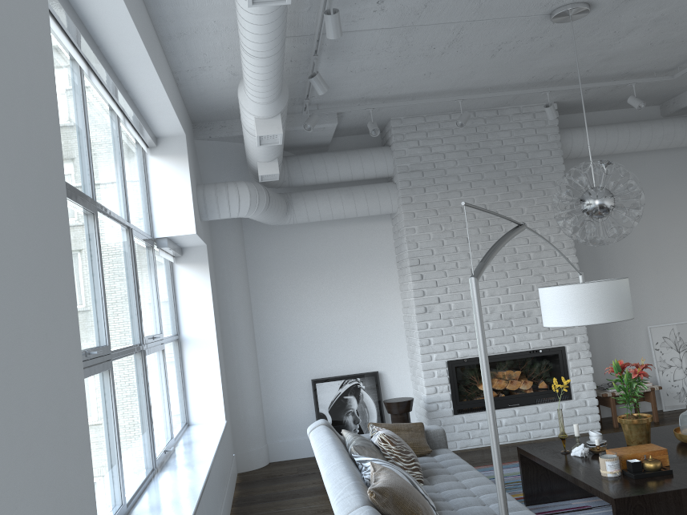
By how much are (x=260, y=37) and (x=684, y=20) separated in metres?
3.51

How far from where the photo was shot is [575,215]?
4456 millimetres

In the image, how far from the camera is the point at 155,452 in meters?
4.38

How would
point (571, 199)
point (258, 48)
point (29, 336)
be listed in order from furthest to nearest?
point (571, 199) > point (258, 48) > point (29, 336)

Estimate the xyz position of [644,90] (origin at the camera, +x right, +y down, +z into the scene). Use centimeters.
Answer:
(294, -164, 707)

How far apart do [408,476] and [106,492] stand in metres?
19.6

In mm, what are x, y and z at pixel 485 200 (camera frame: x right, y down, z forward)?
(1370, -550, 6931)

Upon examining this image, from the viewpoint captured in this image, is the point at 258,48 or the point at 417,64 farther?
the point at 417,64

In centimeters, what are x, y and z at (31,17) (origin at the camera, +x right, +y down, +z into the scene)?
(-73, -56, 164)

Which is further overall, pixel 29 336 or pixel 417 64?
pixel 417 64

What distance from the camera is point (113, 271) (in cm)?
2137

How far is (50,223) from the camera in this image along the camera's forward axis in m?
1.61

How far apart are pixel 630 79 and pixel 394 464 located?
4378 mm

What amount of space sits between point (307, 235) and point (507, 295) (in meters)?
2.07

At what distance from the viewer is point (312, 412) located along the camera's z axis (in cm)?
718

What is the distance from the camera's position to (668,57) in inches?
238

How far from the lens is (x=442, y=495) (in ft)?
12.8

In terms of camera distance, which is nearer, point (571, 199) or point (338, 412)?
point (571, 199)

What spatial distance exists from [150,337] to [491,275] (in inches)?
138

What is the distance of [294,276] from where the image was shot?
23.8ft

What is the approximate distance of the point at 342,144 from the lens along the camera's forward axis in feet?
24.4

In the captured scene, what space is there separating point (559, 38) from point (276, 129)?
2.29m

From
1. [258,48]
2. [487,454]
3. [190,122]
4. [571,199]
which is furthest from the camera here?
[487,454]
